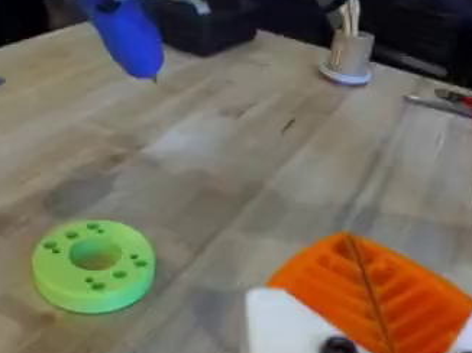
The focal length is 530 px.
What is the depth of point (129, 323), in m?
0.37
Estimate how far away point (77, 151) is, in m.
0.54
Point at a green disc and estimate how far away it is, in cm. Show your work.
Pixel: (91, 255)
Edge pixels: (34, 266), (154, 266)
Size in pixels = 154 - 34 = 120 px
Real size ≈ 8.4 cm
Distance = focal length * real size / size in pixels = 530 * 8.4 / 120 = 37.1 cm
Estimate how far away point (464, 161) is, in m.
0.64
